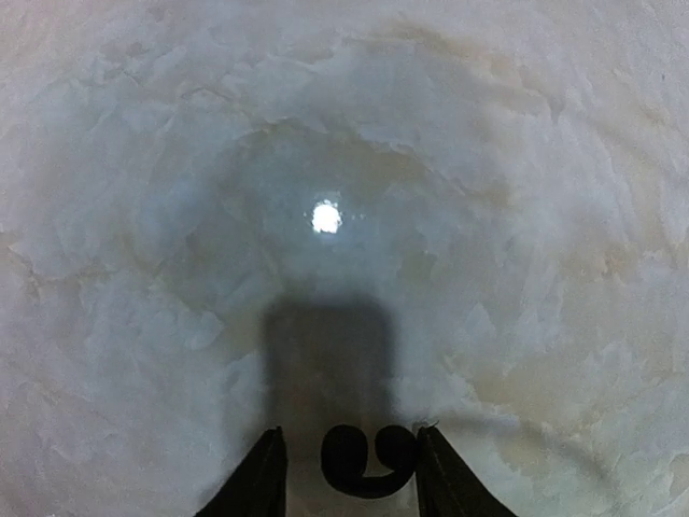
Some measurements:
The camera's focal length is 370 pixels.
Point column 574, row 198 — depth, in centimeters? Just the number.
11
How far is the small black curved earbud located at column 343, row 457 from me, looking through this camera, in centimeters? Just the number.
9
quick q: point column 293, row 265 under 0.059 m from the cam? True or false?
false
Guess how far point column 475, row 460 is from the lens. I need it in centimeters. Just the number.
10
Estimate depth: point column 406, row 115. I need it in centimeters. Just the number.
11
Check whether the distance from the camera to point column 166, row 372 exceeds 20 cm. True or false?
false
